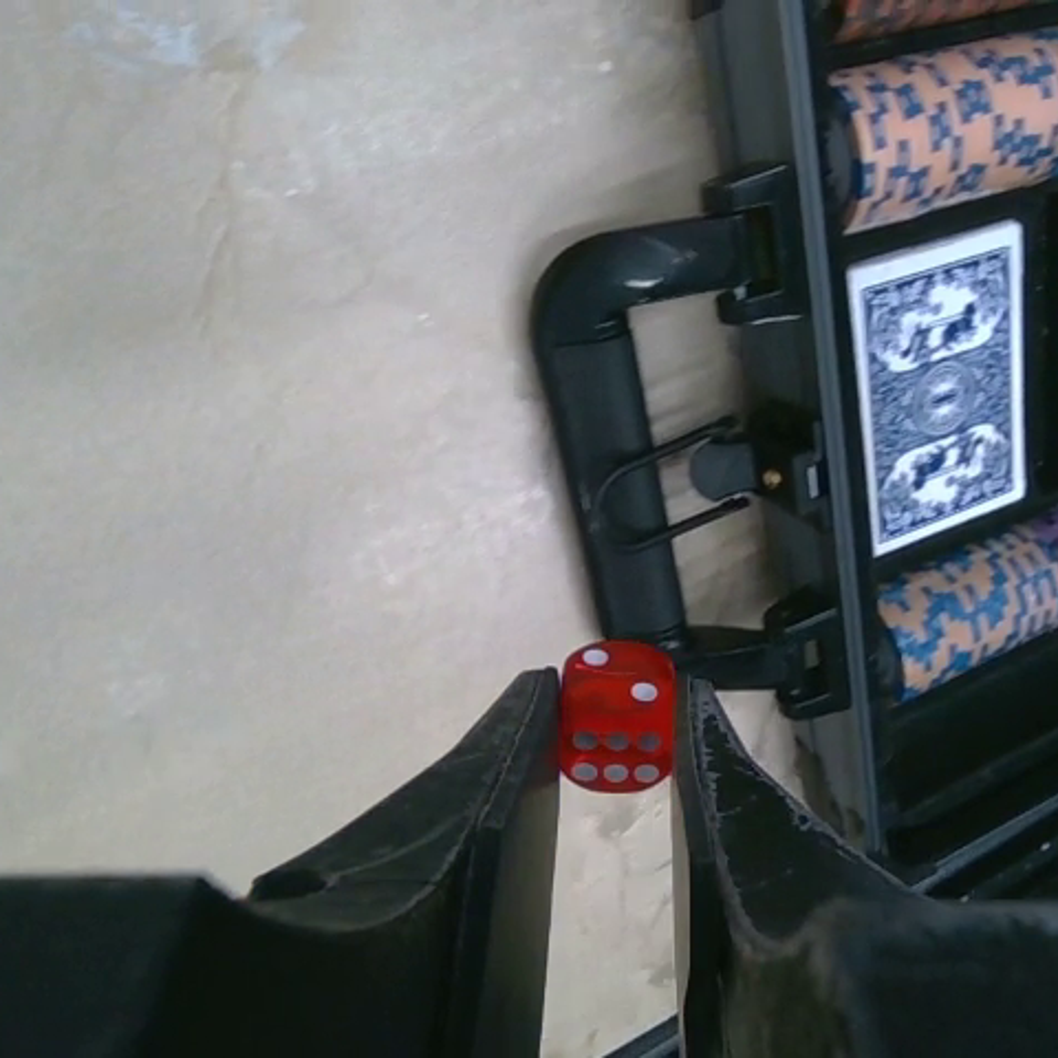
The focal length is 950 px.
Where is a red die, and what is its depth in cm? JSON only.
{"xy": [618, 673], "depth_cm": 13.0}
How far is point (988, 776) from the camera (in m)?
0.347
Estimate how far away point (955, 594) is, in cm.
30.1
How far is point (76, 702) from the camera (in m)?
0.236
